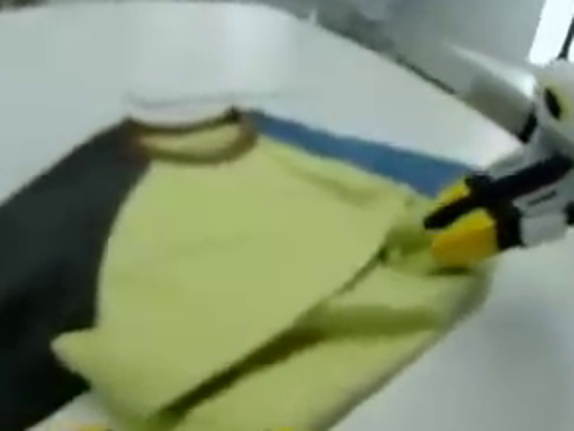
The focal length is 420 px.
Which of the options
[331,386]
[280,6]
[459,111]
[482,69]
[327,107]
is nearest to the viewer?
[331,386]

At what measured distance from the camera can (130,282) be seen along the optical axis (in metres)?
0.210

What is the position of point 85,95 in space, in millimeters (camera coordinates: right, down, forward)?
(-203, -131, 388)

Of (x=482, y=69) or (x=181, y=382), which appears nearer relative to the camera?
(x=181, y=382)

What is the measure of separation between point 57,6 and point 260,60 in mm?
478

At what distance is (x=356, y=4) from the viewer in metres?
3.339

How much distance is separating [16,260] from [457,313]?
0.287 m

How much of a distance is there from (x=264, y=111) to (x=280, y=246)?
23.6 cm

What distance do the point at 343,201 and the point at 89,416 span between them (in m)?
0.254

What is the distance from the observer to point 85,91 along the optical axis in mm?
397

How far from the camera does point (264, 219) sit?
29.3cm

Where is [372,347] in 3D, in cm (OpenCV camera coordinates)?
(5.2, 7.3, 22.9)

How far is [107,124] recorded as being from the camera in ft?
1.143

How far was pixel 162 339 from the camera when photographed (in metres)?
0.184

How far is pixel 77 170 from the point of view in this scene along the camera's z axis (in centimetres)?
27.1

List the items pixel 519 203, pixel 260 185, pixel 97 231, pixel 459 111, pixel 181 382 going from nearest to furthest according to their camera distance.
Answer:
pixel 181 382 < pixel 97 231 < pixel 519 203 < pixel 260 185 < pixel 459 111

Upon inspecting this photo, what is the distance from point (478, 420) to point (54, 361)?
0.237 meters

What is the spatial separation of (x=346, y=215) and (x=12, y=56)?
47.4cm

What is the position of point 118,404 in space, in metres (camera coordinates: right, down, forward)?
(-0.064, 0.074, 0.142)

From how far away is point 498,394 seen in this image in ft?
0.758

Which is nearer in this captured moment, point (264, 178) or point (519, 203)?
point (519, 203)

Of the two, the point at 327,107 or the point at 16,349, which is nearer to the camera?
the point at 16,349

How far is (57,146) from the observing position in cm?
30.1
